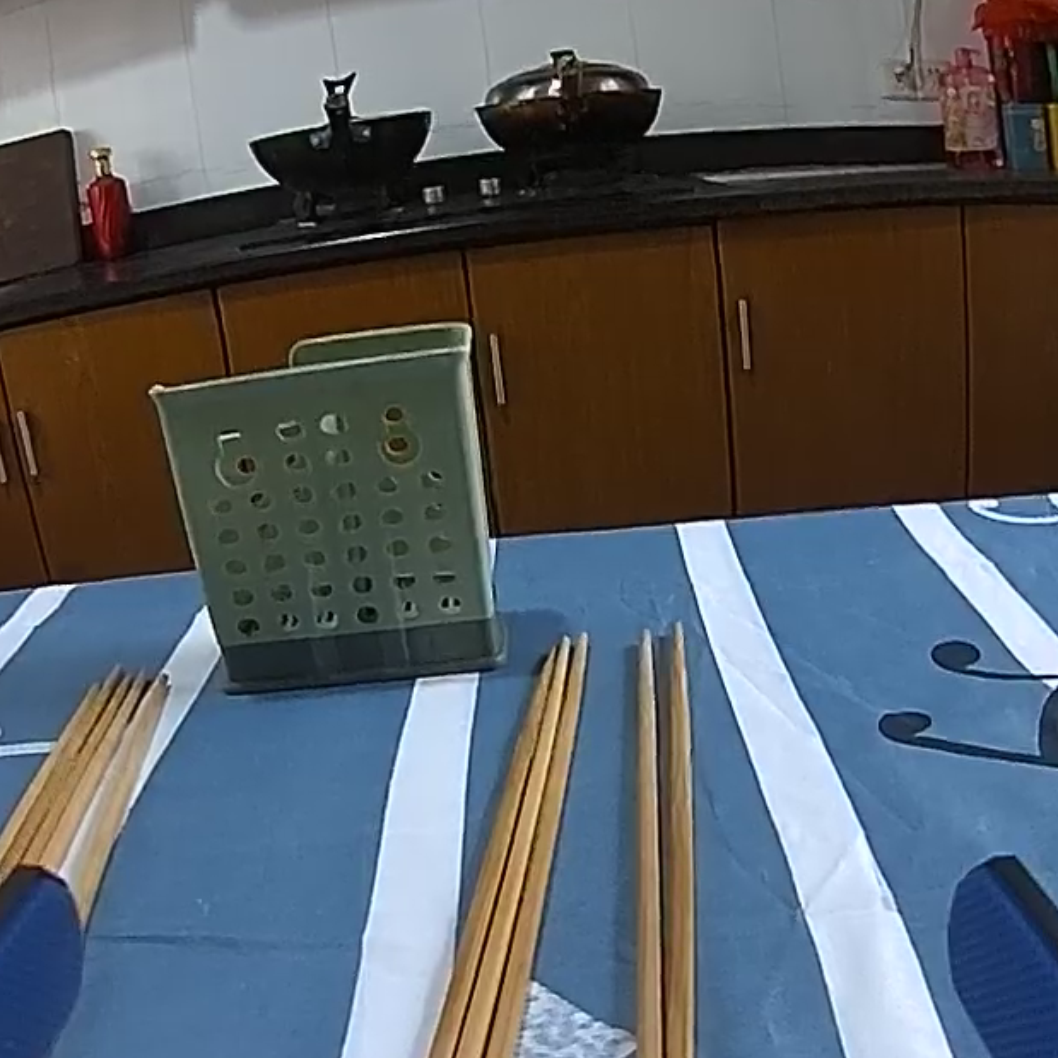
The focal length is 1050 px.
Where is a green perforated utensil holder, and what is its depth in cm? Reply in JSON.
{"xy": [329, 484], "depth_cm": 42.9}
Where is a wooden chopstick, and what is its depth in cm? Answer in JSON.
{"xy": [518, 769], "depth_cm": 37.6}
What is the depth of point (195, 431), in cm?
41.6
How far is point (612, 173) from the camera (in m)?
1.739
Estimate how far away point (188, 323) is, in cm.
150.8
